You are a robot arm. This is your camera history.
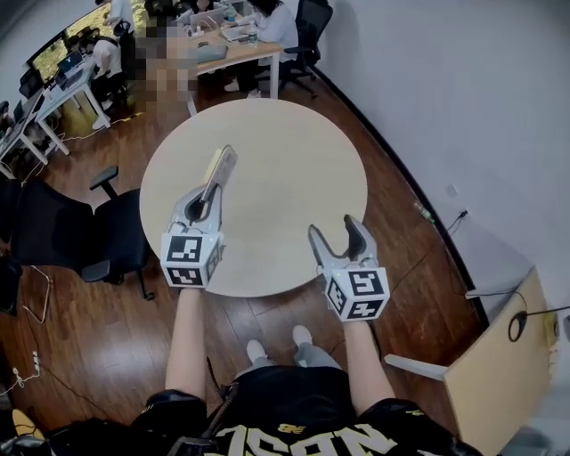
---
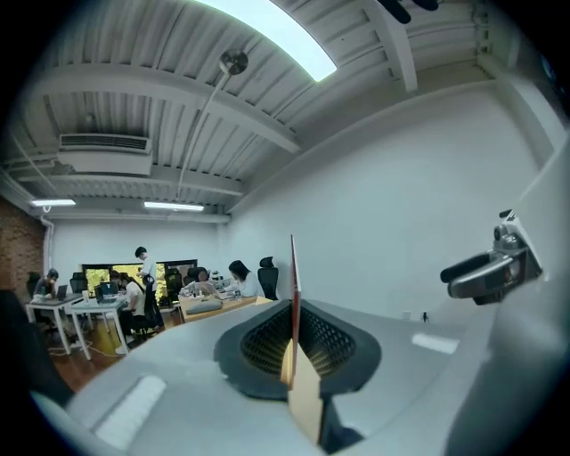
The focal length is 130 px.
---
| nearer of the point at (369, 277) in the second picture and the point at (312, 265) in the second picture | The point at (369, 277) in the second picture. |
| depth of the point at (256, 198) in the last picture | 2.6 m. |
